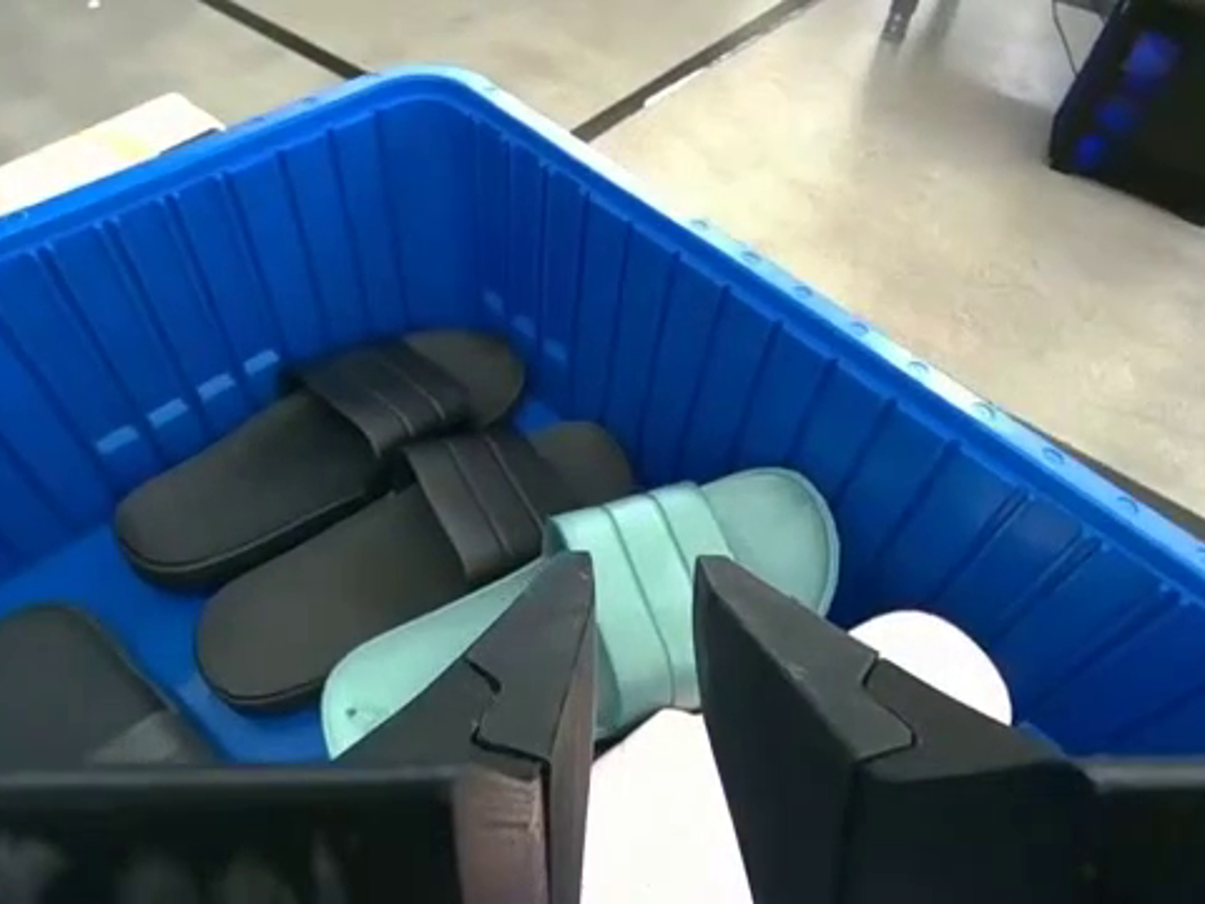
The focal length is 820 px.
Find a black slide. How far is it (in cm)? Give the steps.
Pixel: (284, 475)
Edge pixels: (134, 561), (491, 337)
Apparent span = √((491 − 134)² + (561 − 337)²) = 421 px
True span ≈ 26.2 cm
Depth = focal length × true span ÷ apparent span = 820 × 26.2 ÷ 421 = 51.0 cm
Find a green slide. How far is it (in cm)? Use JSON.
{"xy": [754, 518], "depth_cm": 39.9}
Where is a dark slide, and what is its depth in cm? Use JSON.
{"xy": [56, 704], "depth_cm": 39.9}
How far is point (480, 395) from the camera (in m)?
0.542
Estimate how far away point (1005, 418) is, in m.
0.350
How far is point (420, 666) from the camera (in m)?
0.393
